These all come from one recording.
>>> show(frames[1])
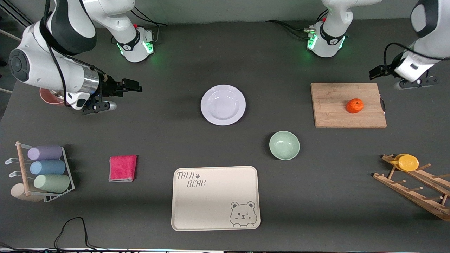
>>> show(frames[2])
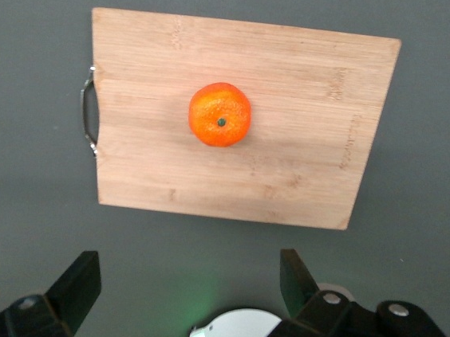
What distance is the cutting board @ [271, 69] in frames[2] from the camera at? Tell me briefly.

The cutting board @ [271, 69] in frames[2] is at a depth of 34 centimeters.

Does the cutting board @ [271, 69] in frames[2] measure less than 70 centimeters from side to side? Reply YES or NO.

YES.

